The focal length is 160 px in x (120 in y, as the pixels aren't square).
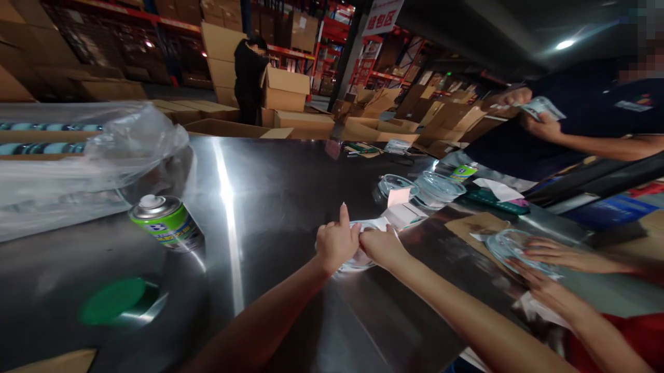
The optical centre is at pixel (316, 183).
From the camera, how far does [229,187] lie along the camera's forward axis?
3297mm

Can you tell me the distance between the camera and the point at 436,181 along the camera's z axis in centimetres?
65.3

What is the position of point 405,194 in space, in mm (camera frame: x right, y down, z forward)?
(291, 49, 532)

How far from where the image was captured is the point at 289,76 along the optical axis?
1684 millimetres

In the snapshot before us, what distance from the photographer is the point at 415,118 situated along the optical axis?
5.32 meters

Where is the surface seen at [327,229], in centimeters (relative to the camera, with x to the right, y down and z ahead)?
(2.4, 12.8, 34.1)

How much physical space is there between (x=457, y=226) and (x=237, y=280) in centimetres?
598.9

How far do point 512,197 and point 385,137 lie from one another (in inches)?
42.91

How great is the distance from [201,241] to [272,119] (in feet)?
7.21

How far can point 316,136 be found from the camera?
1.93m

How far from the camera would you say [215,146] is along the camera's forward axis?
350.6cm

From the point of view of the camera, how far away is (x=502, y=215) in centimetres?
76.7

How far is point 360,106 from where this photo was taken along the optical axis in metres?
3.88

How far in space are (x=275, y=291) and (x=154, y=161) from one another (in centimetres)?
48.1

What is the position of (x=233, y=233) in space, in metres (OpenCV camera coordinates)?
(-1.880, 1.493, 3.695)

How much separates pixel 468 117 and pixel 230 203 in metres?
4.83

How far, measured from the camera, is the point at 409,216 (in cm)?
48.1

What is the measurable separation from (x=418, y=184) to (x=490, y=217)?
12.99 inches
